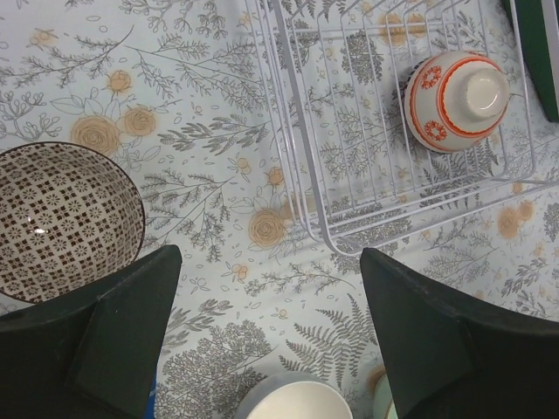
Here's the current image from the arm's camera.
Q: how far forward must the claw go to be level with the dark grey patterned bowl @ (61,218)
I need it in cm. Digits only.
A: 9.6
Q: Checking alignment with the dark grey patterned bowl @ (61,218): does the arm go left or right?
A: left
